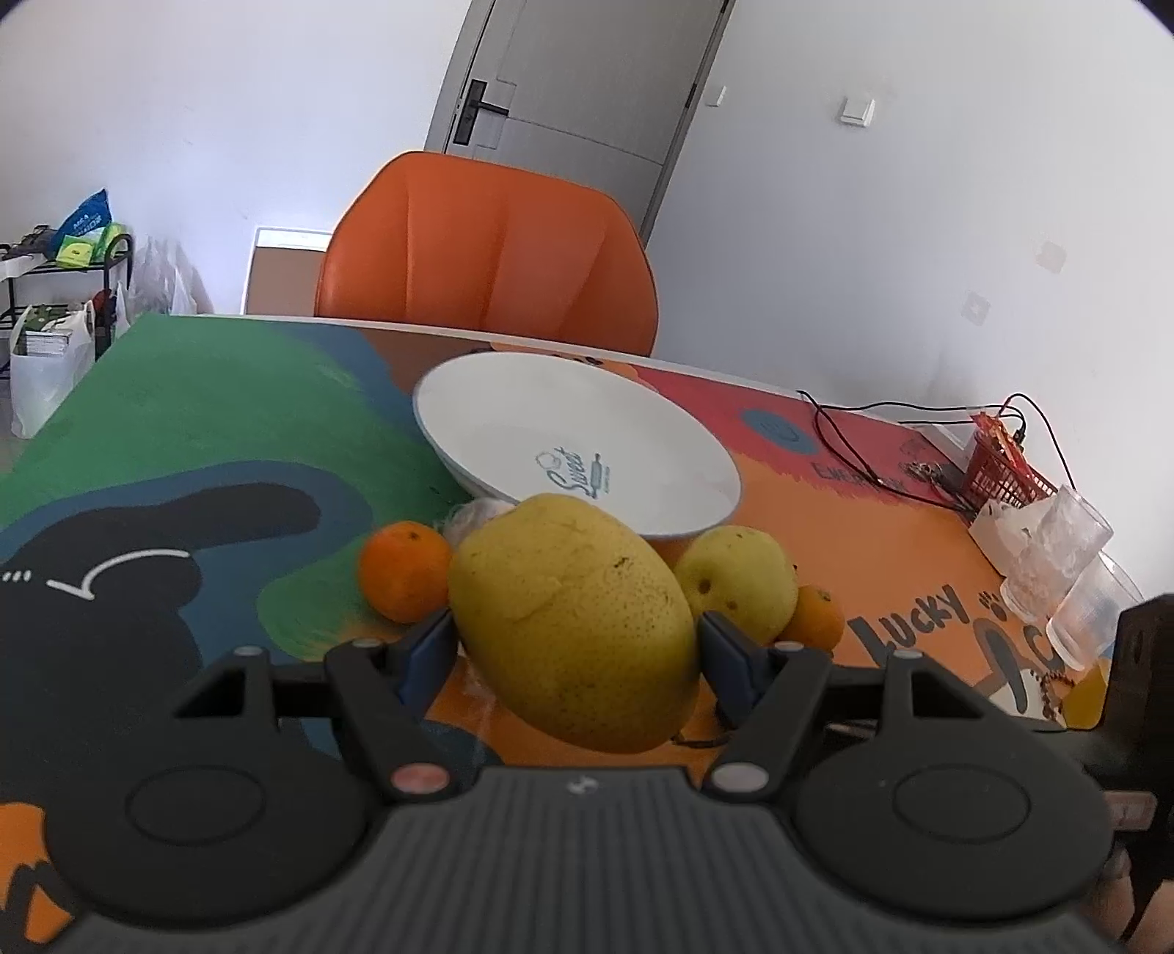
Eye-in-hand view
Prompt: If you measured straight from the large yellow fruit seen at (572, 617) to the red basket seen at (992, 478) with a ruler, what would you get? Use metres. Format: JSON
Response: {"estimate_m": 0.714}

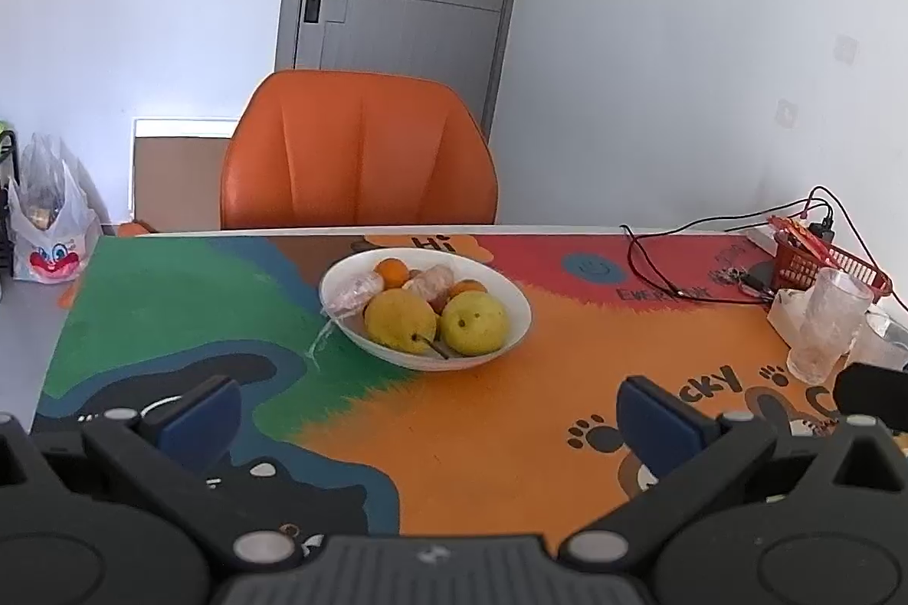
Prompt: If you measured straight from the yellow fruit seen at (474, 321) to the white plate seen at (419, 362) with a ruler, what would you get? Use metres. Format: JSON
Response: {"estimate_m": 0.060}

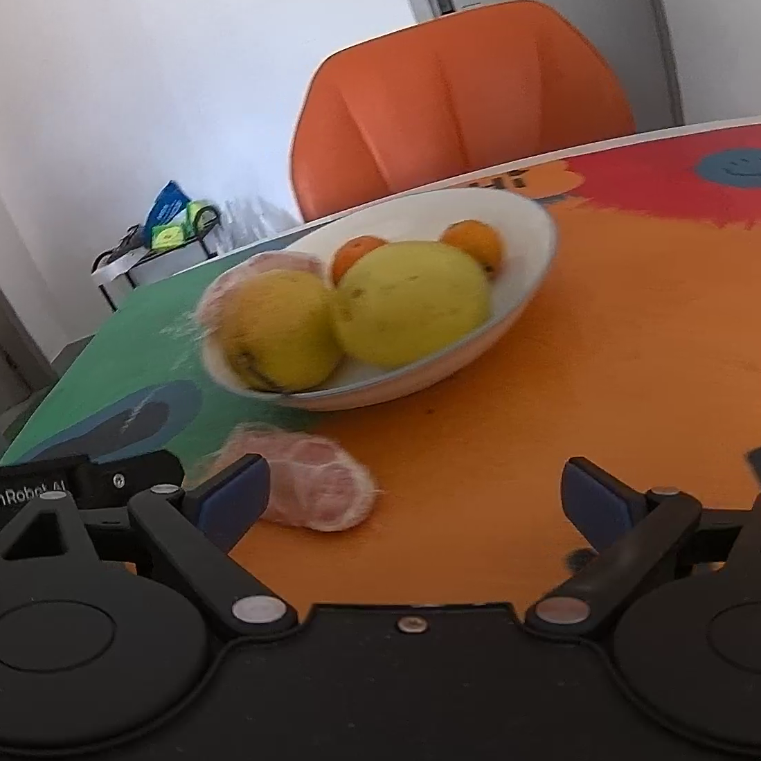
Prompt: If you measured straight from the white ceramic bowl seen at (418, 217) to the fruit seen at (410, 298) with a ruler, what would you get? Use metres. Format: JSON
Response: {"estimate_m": 0.156}

